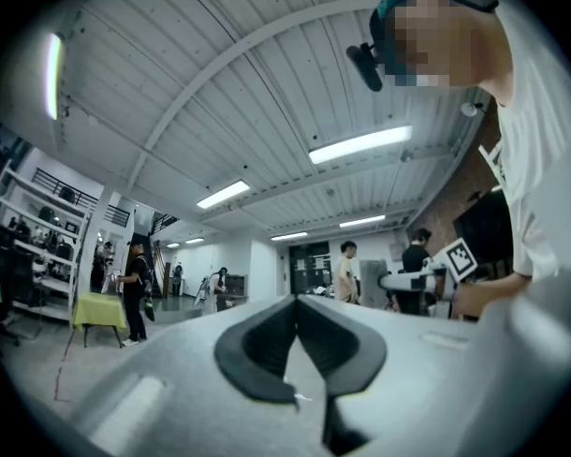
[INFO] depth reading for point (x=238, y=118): 1.4 meters
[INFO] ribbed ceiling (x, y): (x=220, y=101)
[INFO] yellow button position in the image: yellow button not visible
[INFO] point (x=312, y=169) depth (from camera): 2.3 meters
